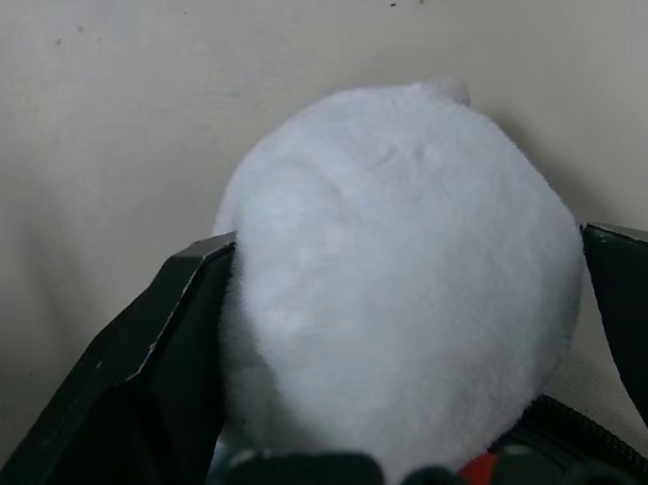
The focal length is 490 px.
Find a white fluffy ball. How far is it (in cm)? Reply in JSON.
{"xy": [401, 276], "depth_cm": 7.2}
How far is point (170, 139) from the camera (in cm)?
14.5
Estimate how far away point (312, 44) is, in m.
0.150
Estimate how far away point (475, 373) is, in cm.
7.1
